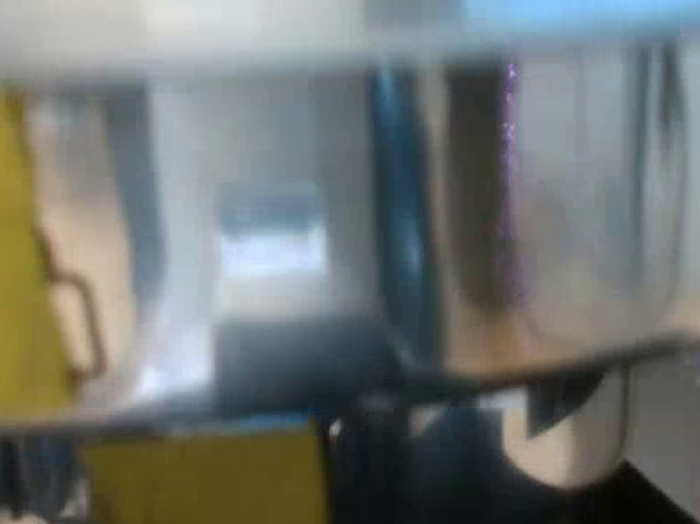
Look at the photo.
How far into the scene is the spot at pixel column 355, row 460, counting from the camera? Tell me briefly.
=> I'd say 73 millimeters.
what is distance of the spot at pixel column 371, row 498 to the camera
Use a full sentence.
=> The spot at pixel column 371, row 498 sits about 73 millimeters away.
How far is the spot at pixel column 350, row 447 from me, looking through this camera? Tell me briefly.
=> 72 millimeters from the camera.
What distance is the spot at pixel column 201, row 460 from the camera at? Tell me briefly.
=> Its depth is about 70 millimeters.
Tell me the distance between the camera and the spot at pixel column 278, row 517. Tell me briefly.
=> Looks like 70 millimeters.
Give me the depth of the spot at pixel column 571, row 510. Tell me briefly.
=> Looks like 84 millimeters.
